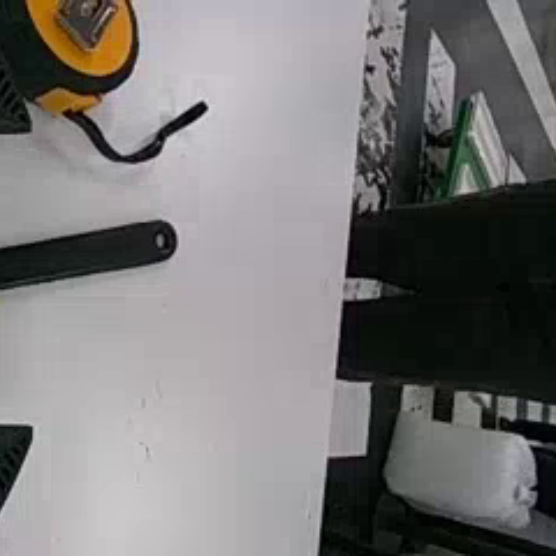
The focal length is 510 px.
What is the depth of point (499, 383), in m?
0.780
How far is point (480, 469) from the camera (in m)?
1.931
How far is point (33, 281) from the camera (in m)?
0.246
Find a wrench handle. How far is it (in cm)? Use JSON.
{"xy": [130, 246], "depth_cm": 29.0}
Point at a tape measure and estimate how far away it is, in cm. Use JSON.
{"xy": [70, 45], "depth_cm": 22.9}
